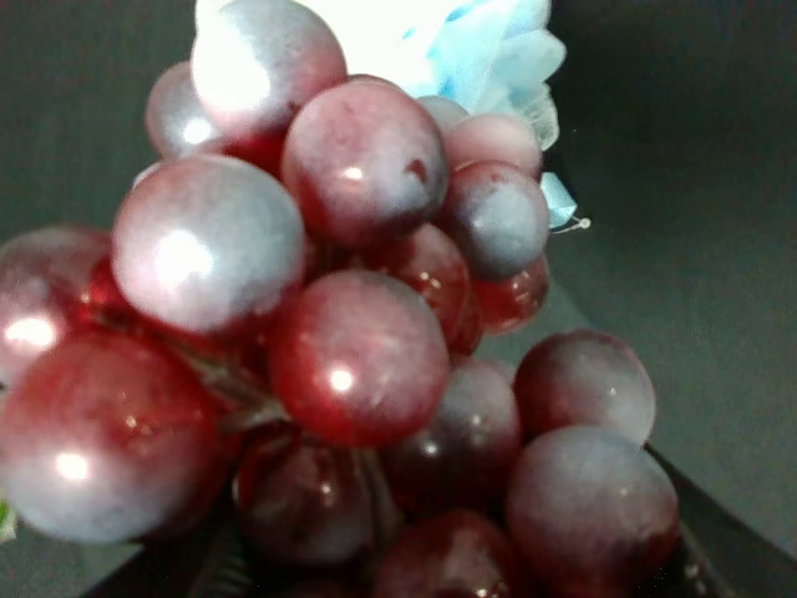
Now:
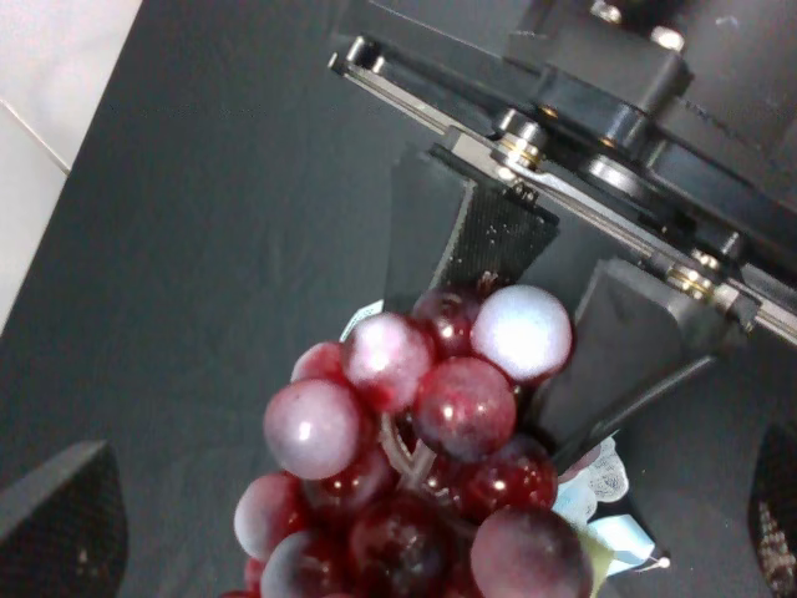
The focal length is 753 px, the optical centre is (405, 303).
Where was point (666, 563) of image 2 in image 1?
[587, 224]
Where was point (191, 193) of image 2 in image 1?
out of view
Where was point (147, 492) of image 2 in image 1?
[24, 160]
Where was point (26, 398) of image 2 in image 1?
out of view
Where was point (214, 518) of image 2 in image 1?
[105, 188]
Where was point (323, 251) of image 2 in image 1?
out of view
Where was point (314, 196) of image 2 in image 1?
out of view
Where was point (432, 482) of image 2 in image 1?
on the gripper
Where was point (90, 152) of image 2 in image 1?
out of view
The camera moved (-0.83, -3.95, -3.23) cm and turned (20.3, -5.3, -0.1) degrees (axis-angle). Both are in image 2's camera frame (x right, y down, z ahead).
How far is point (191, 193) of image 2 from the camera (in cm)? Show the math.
Same point in image 1: out of view, so can't triangulate
Depth ≈ 50.8 cm
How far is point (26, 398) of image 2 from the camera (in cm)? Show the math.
Same point in image 1: out of view, so can't triangulate
Depth ≈ 47.2 cm
